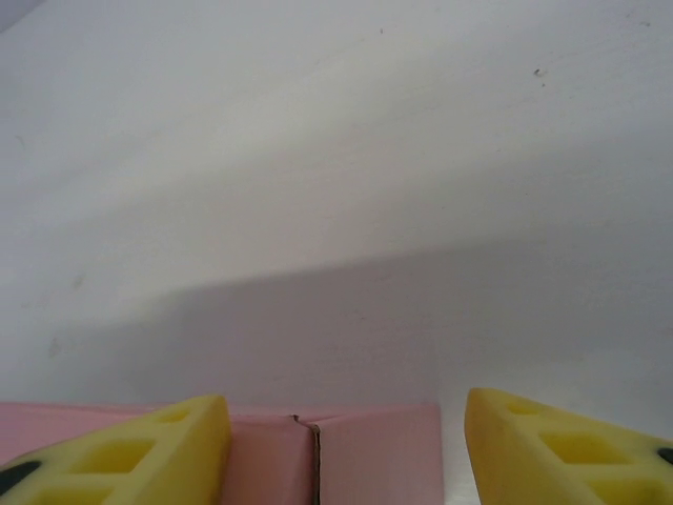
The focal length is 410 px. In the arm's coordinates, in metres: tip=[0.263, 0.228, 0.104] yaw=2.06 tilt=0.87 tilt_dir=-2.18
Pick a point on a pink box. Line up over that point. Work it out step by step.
Pink box: at (326, 457)
Spot straight below the gripper: (447, 393)
Error right in the picture ~ -0.003 m
Error up in the picture ~ -0.011 m
Picture right, in the arm's axes = (cos(yaw), sin(yaw)) = (cos(2.06), sin(2.06)) = (-0.470, 0.883)
Picture up, in the arm's axes = (-sin(yaw), cos(yaw)) = (-0.883, -0.470)
Move = error right * picture right + error up * picture up = -0.003 * (-0.470, 0.883) + (-0.011) * (-0.883, -0.470) = (0.011, 0.003) m
Goal = tip + move = (0.263, 0.228) + (0.011, 0.003) = (0.274, 0.231) m
Distance to move = sqrt(0.011**2 + 0.003**2) = 0.011 m
Lined up already (within 0.02 m)? 0.011 < 0.02, so yes
